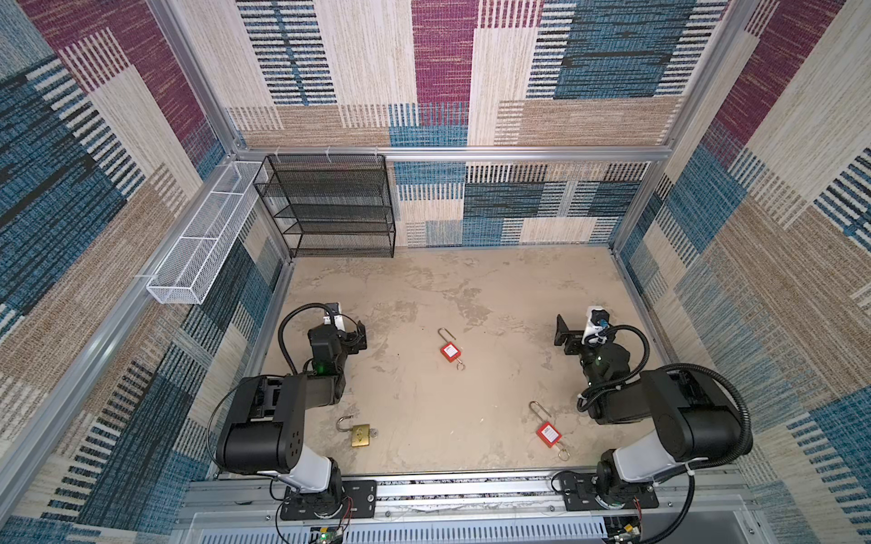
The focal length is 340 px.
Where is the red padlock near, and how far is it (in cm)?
(547, 434), 81.5 cm
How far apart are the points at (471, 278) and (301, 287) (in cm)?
56.3
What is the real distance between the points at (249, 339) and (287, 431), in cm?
67.2
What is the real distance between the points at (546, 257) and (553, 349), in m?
0.369
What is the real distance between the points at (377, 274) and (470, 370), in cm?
46.0
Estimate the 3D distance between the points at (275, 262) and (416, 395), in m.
0.701
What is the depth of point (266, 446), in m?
0.440
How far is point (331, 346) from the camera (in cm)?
73.6
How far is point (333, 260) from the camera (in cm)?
120.6
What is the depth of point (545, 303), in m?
1.092
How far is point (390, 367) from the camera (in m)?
0.942
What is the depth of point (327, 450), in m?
0.808
